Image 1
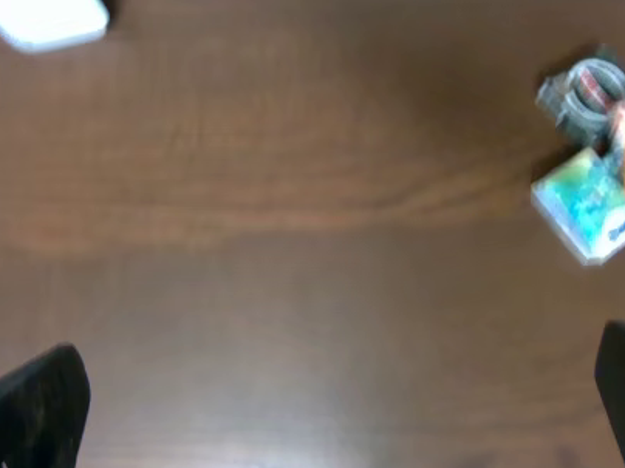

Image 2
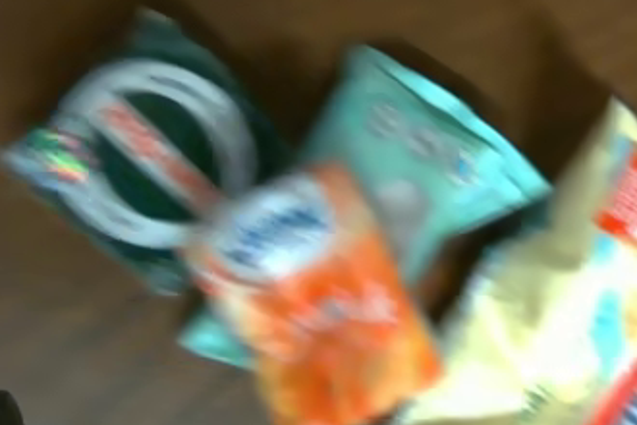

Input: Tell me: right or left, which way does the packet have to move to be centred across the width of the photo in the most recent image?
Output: left
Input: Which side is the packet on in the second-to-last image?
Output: right
